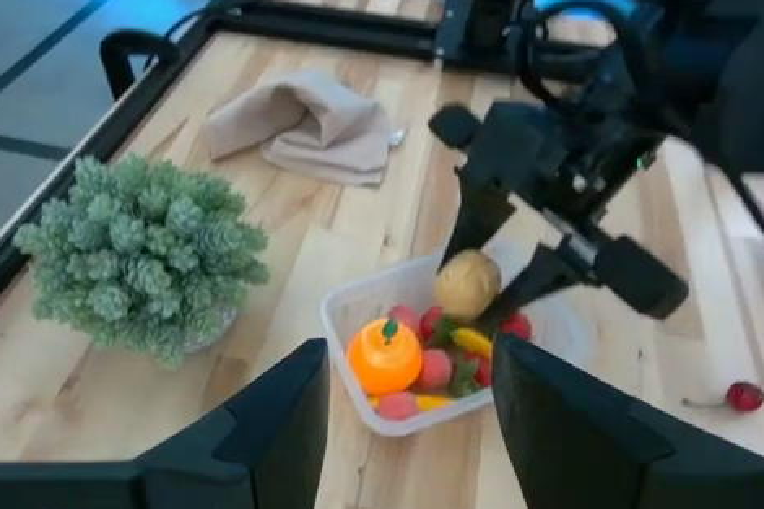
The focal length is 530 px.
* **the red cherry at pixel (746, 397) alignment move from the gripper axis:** right 27 centimetres / down 17 centimetres
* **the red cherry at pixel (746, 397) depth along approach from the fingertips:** 23 centimetres
